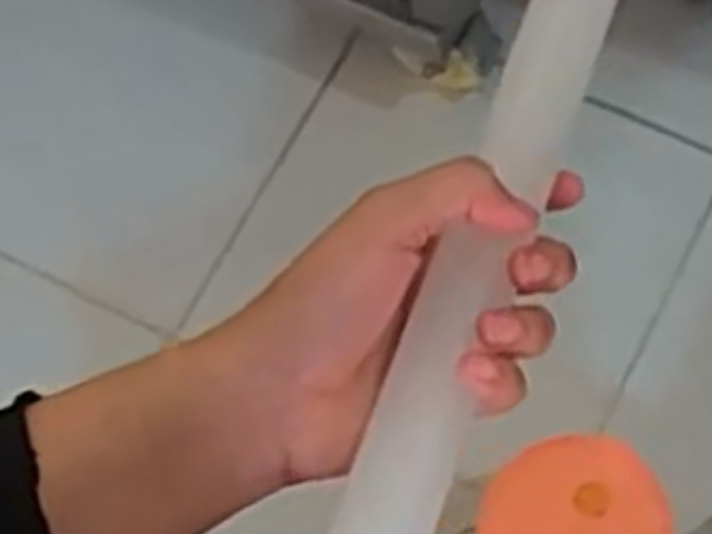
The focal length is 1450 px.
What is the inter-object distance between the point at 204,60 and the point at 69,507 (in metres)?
1.145

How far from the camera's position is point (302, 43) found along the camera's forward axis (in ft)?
4.732

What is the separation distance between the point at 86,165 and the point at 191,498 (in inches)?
45.48

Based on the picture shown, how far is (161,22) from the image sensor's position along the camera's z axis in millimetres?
1505

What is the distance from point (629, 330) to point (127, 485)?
103.1cm

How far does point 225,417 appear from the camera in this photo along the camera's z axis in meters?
0.392

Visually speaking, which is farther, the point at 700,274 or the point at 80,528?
the point at 700,274

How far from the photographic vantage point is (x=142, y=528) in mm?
397

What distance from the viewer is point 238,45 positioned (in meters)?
1.483

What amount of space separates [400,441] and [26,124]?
121.3 cm

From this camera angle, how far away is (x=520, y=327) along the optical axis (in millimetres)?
398

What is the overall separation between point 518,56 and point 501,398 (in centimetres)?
12.4

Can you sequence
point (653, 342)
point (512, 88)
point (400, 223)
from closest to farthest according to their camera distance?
point (400, 223), point (512, 88), point (653, 342)

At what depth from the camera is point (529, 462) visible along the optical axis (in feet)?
3.981

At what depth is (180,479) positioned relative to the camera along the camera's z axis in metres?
0.394

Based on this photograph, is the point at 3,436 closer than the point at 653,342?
Yes

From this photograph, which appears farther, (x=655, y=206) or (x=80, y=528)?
(x=655, y=206)

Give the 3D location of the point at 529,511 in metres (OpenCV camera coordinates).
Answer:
(0.144, 0.203, 1.201)

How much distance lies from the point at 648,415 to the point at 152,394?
3.328ft

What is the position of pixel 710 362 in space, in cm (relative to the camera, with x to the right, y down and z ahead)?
(34.0, 9.1, 137.2)

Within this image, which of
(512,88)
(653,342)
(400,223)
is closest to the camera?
(400,223)

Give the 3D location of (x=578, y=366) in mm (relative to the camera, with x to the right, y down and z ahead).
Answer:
(206, 92, 1339)

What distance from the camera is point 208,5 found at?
1.473 m
